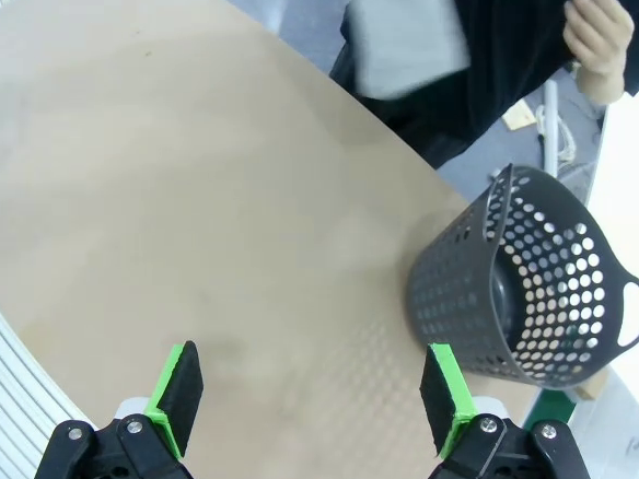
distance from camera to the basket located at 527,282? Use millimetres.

Around 536 mm

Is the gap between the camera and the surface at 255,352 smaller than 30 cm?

No

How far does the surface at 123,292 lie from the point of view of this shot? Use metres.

Around 0.430 m

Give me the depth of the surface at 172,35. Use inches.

Around 21.8 in

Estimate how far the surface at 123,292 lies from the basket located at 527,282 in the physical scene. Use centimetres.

Around 55.5 cm

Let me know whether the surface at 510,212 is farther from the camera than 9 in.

Yes

